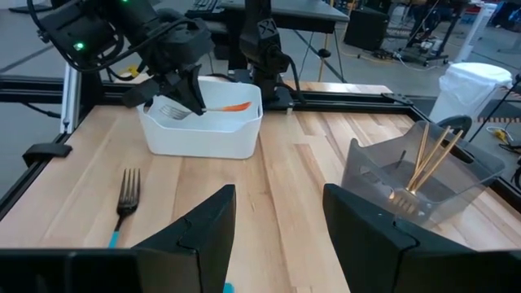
Taking the top-left corner as the origin, which would have the maximum y pixel coordinate, the blue handle at [115, 240] or the dark fork at [131, 182]?
The blue handle

Were the blue handle at [115, 240] exchanged with an item placed at the very middle of the picture, in which direction, right or left, would the blue handle at [115, 240] be carried?
Right

